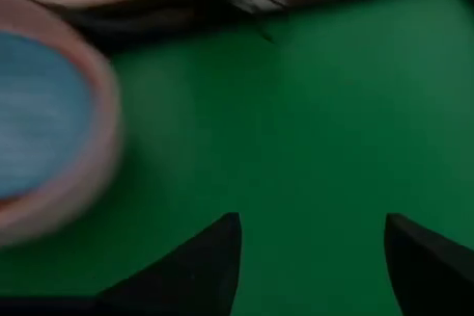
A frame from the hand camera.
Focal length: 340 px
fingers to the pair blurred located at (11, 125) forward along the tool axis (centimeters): 13.3
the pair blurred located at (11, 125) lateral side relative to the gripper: left
